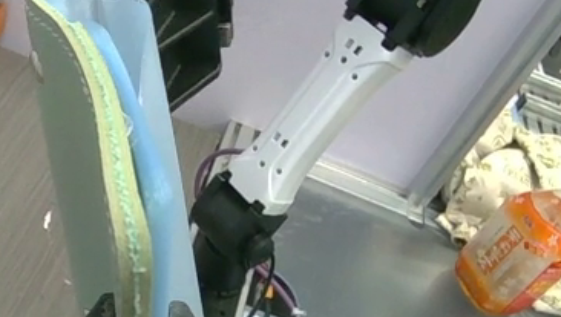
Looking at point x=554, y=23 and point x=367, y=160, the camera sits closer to point x=554, y=23.
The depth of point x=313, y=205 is 93.6 cm.
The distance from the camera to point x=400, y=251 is 93.3 cm.
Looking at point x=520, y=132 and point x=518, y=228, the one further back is point x=520, y=132.
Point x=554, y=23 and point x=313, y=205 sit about 35.3 cm from each other.
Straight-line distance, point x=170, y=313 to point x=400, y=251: 83.7 cm.
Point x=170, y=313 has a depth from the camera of 12.2 cm.
